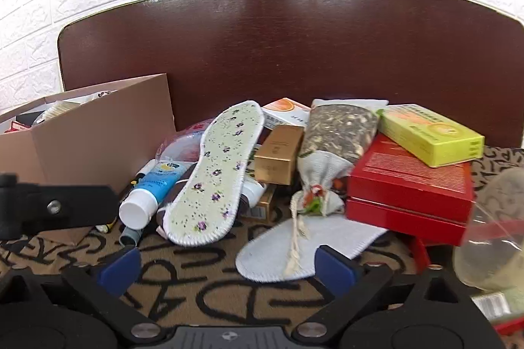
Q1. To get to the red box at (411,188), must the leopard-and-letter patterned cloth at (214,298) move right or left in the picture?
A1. Right

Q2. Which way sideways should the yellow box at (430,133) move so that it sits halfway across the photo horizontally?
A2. Left

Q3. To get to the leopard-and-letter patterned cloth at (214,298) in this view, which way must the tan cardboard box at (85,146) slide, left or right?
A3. Right

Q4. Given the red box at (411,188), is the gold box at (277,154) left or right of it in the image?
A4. Left

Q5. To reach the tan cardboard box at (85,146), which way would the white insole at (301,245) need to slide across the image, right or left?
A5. Left

